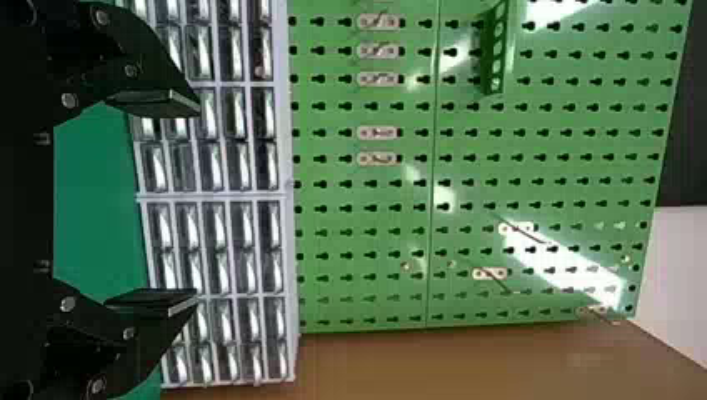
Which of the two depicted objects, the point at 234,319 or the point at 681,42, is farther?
the point at 681,42

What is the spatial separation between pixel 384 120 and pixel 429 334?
0.536m

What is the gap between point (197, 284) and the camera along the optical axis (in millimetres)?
633

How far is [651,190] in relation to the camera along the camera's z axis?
2.804 feet

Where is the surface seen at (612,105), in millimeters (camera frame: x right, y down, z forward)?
(580, -220, 803)

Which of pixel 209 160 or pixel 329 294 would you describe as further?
pixel 329 294

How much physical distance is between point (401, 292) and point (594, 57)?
2.229 feet

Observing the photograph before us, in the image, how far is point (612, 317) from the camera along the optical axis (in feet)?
3.037

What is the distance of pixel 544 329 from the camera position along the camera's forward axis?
920 mm

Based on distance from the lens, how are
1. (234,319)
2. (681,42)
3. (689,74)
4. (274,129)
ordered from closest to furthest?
(274,129)
(234,319)
(681,42)
(689,74)

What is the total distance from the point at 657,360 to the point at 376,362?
2.114 ft

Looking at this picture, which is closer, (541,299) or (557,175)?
(557,175)

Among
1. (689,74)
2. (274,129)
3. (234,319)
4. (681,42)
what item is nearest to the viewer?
(274,129)

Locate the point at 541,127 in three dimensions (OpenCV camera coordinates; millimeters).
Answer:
(416, -170, 802)

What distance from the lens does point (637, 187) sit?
0.850 metres

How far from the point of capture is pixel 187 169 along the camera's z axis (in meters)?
0.602

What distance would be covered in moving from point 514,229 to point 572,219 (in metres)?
0.145

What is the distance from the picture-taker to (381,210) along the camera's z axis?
821 millimetres

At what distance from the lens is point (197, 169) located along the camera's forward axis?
59.3 centimetres

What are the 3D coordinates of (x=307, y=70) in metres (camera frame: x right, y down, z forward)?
(-0.099, -0.275, 0.745)

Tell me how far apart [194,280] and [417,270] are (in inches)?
19.29

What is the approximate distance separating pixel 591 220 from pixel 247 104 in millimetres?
820

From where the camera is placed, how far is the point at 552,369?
776 millimetres
